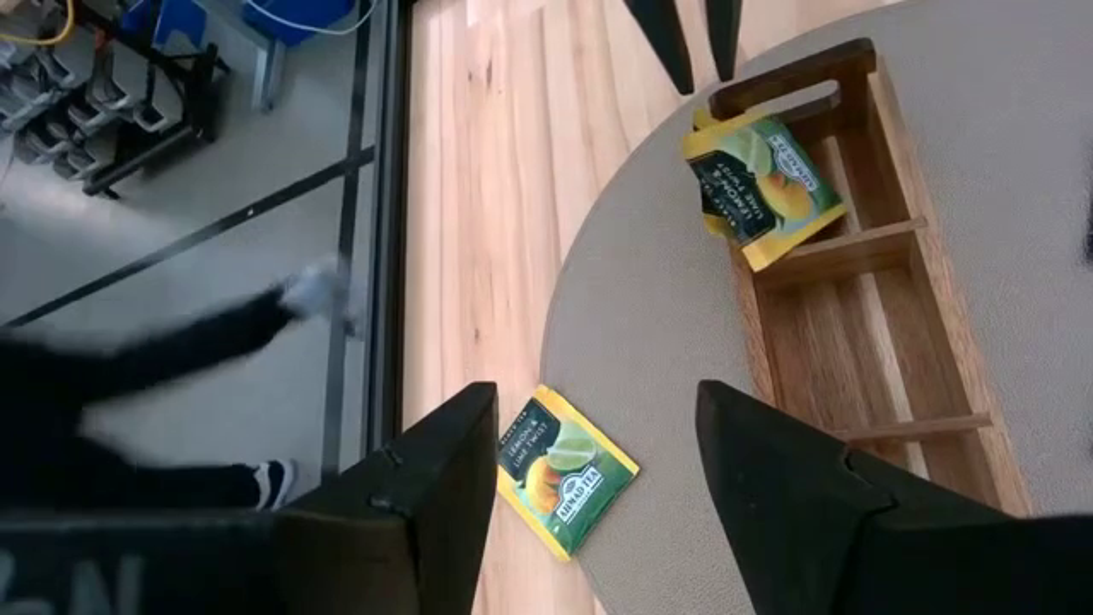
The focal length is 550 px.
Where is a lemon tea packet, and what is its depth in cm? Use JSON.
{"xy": [567, 472], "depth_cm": 30.2}
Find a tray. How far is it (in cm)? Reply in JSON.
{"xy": [863, 352], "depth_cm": 24.7}
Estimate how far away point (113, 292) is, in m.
2.55
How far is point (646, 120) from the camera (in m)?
0.35
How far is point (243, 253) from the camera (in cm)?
211.1
